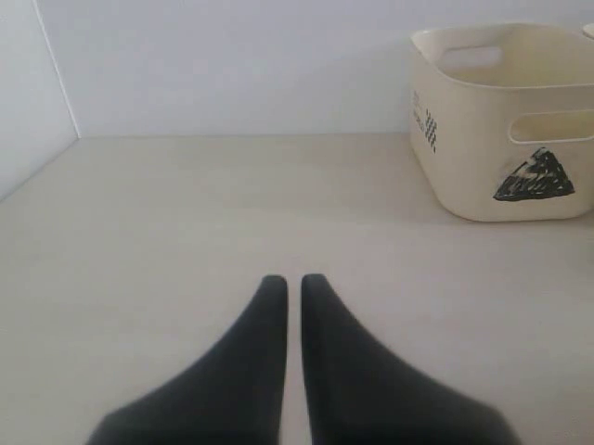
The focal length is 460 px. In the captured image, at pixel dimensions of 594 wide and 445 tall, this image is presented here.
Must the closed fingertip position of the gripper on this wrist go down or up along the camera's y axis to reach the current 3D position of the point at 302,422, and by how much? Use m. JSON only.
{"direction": "down", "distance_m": 0.105}

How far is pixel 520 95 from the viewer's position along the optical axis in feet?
1.199

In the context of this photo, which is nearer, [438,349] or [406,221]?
[438,349]

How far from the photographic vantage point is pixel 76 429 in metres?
0.289

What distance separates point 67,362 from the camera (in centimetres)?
33.6

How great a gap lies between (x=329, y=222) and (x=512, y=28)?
33.9 centimetres

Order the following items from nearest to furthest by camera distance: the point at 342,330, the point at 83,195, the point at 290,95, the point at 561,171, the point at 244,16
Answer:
the point at 342,330 → the point at 561,171 → the point at 83,195 → the point at 244,16 → the point at 290,95

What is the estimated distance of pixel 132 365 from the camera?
0.330m

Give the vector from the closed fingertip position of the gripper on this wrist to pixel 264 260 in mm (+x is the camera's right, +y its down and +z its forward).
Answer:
(-30, 23, 304)

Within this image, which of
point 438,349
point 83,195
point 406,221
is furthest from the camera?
point 83,195

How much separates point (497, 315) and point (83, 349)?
31.2 cm

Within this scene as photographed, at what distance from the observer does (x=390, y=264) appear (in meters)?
0.408

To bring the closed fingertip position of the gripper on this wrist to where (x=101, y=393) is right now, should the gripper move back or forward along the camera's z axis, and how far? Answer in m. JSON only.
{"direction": "forward", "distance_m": 0.192}

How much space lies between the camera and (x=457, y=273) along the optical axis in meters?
0.393

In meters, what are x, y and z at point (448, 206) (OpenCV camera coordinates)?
(0.155, 0.004, 0.461)

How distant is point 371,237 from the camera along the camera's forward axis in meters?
0.444

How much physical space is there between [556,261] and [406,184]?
0.587 ft

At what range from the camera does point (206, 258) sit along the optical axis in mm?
432

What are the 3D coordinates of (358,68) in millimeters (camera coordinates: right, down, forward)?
(86, -179, 613)

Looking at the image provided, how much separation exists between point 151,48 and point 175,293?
38.0 cm

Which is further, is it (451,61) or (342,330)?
(451,61)

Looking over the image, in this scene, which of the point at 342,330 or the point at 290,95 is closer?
the point at 342,330

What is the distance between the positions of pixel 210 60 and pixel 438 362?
1.586 ft

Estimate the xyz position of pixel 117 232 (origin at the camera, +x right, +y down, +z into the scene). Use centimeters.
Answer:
(-18.5, 3.2, 48.0)

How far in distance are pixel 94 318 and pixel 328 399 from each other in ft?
1.180

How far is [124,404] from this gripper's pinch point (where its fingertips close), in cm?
23.9

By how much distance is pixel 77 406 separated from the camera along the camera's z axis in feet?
0.997
